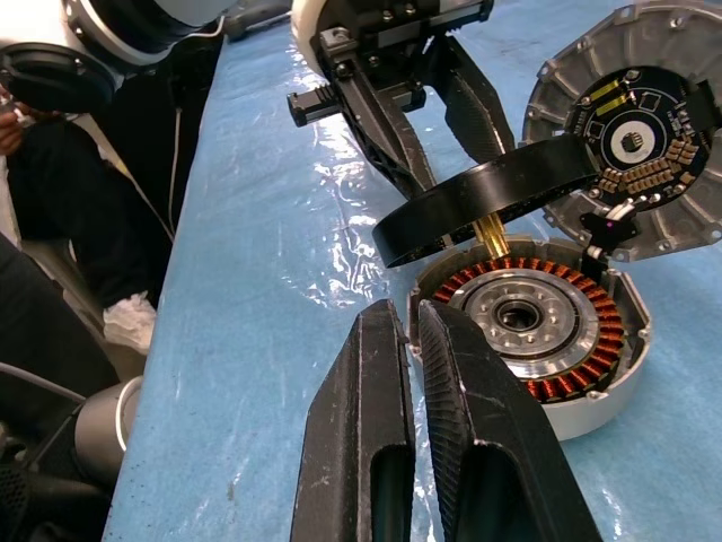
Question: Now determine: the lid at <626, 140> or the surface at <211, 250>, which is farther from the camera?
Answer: the surface at <211, 250>

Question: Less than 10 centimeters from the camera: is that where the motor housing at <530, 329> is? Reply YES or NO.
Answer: NO

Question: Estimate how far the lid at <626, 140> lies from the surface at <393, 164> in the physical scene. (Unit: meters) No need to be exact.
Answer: 0.09 meters

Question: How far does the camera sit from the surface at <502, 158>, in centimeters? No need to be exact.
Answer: 13 centimeters

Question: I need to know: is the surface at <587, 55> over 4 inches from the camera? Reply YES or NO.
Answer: YES

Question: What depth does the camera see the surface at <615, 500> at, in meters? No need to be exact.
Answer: 0.15 meters

